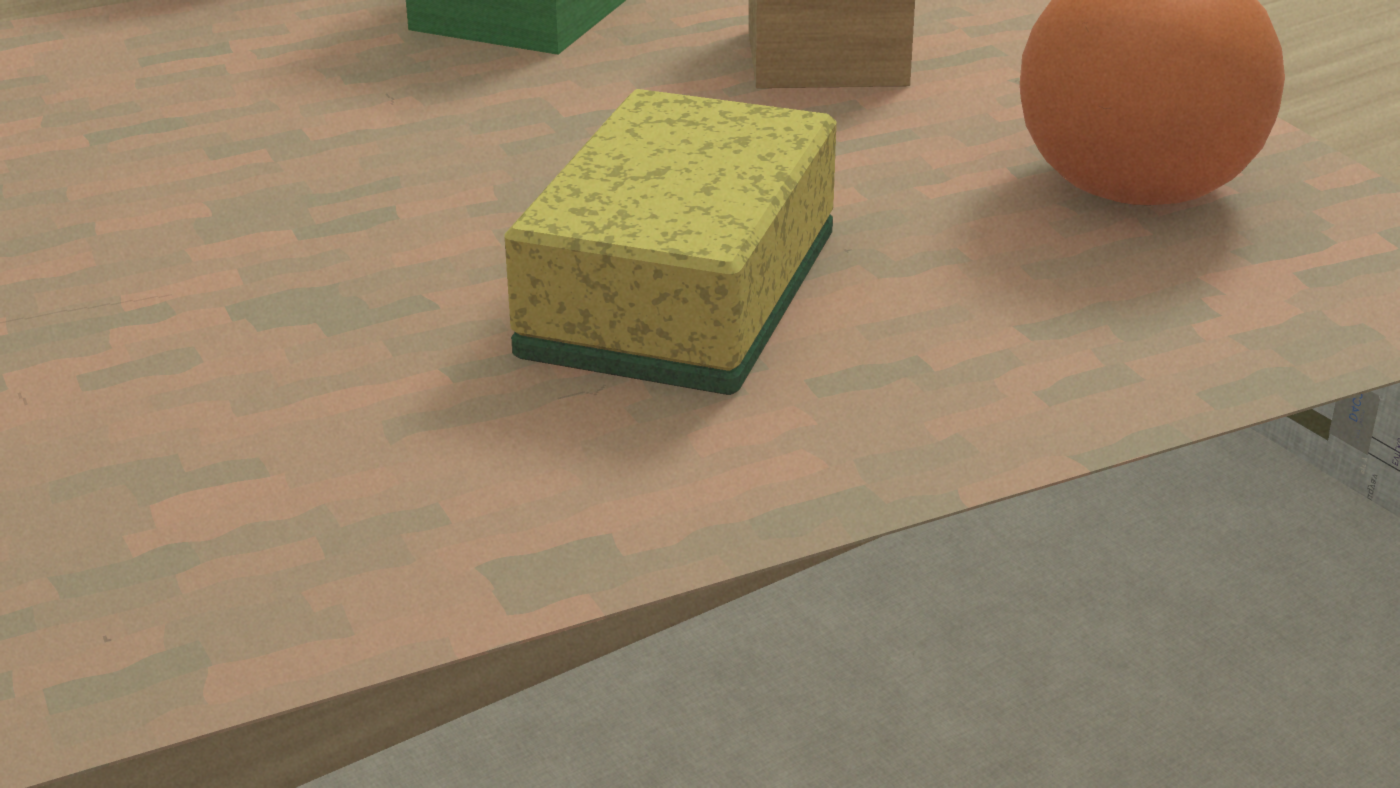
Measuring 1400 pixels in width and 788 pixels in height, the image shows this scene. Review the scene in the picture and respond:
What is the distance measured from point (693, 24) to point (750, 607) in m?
1.099

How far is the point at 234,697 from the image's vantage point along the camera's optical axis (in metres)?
0.354

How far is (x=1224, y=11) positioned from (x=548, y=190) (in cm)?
17.9

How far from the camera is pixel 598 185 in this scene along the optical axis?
45.6 cm

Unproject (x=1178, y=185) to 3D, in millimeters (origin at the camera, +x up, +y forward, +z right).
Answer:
(54, 497, 125)

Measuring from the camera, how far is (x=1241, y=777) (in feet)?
4.942

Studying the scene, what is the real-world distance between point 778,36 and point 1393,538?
1362 mm

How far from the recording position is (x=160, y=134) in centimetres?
56.3

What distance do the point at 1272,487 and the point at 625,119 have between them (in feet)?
4.839

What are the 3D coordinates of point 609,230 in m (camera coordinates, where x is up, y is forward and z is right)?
(0.037, 0.437, -0.021)

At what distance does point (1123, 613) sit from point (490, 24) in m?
1.190

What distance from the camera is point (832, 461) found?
41.9 cm

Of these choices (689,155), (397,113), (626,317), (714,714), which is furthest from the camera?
(714,714)

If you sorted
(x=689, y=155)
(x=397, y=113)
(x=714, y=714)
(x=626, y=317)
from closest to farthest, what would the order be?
1. (x=626, y=317)
2. (x=689, y=155)
3. (x=397, y=113)
4. (x=714, y=714)

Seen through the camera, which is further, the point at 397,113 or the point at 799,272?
the point at 397,113

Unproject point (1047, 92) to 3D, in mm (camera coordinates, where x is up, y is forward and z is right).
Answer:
(79, 498, 91)

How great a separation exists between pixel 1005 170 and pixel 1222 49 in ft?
0.257

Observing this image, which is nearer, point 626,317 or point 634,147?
point 626,317

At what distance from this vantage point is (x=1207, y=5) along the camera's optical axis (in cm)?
48.5

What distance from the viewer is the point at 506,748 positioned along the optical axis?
153.8 cm

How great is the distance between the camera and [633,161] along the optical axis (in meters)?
0.467

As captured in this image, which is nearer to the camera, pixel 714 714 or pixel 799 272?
pixel 799 272

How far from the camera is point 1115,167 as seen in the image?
19.48 inches
